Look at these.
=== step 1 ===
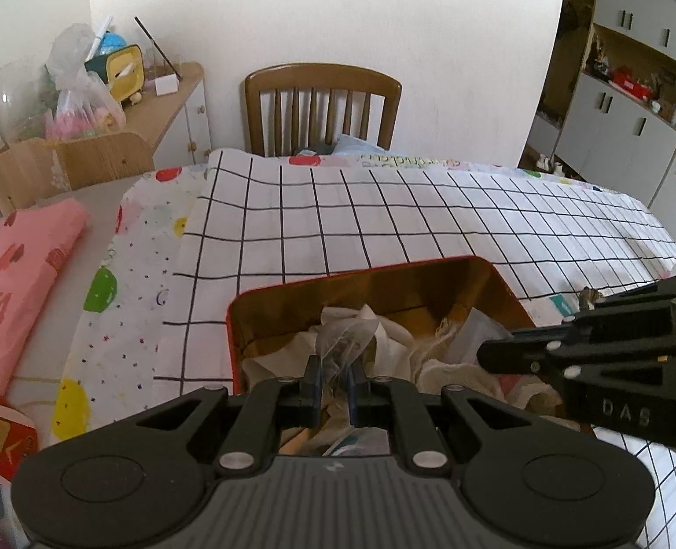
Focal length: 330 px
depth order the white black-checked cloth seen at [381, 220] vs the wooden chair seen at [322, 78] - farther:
wooden chair
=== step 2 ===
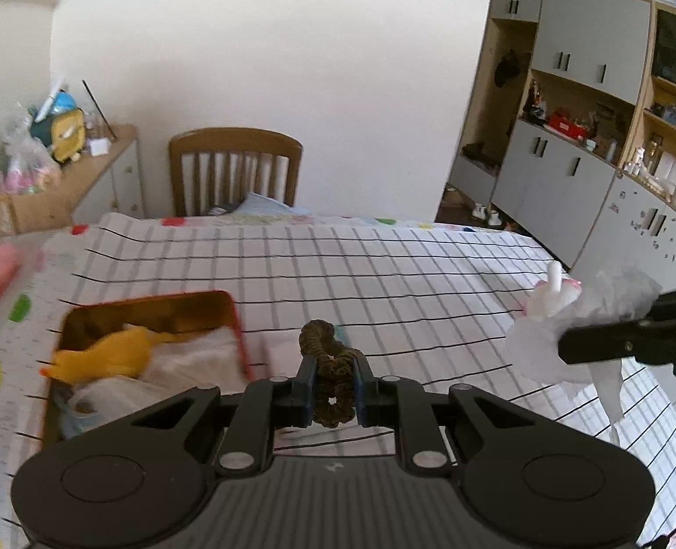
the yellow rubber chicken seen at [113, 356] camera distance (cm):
22.4
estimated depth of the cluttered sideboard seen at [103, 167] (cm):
64.2
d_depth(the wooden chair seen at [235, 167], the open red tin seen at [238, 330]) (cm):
80.2
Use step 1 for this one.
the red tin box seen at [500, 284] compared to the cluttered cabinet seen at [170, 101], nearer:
red tin box
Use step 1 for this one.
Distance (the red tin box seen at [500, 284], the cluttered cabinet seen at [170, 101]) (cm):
70.8
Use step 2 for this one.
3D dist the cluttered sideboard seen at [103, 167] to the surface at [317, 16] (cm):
81.7
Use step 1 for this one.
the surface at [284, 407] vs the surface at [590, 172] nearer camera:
surface at [284, 407]
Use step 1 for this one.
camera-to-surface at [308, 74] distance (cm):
81.7
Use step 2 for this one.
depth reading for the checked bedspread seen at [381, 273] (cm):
48.3
